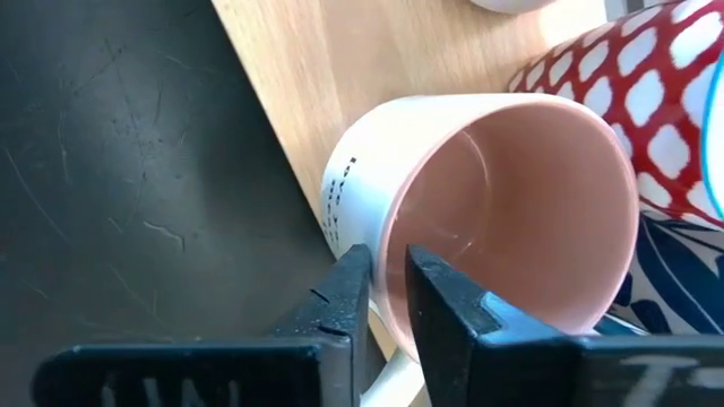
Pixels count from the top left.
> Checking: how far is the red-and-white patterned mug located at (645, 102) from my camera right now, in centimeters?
About 11.4 cm
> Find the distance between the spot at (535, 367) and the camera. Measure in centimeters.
About 4.1 cm
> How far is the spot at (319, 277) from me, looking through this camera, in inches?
About 9.6 in
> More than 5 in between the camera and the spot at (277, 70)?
Yes
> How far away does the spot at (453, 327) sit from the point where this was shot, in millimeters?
About 66 mm
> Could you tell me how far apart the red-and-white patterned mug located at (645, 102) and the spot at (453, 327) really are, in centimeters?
About 10.3 cm
